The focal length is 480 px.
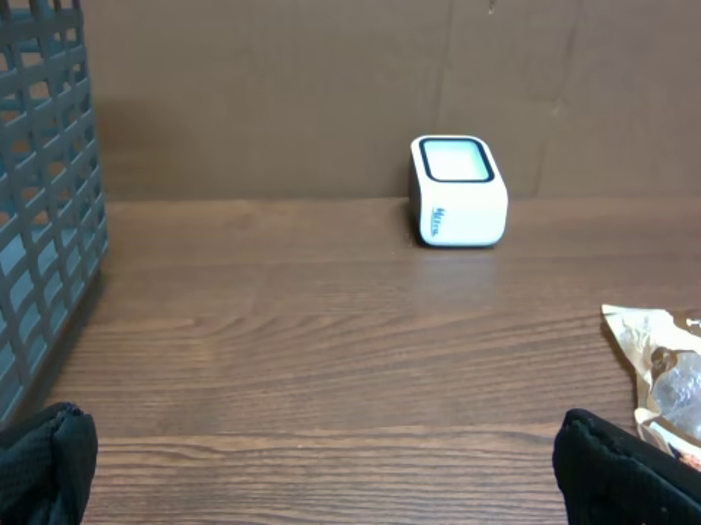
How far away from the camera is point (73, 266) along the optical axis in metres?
0.328

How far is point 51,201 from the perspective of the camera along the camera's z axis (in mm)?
293

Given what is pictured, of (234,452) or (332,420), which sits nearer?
(234,452)

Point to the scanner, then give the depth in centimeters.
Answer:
(460, 190), 49.1 centimeters

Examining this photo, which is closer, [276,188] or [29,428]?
[29,428]

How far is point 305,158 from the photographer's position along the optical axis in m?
0.602

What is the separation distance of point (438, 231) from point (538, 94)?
0.765 feet

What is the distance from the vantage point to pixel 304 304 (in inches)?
16.44

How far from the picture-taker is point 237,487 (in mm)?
261

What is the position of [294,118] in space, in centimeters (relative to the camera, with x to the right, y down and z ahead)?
(-6.9, -17.6, 57.9)

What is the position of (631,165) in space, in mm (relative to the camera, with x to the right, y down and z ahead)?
(365, -126, 639)

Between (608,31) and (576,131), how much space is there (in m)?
0.115

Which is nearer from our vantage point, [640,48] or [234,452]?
[234,452]

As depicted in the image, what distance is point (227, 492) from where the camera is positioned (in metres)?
0.259

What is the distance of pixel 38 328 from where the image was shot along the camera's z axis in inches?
10.80

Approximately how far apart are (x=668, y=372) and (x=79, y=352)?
0.413 metres

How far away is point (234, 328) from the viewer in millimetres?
383

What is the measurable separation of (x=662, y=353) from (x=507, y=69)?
0.377 meters
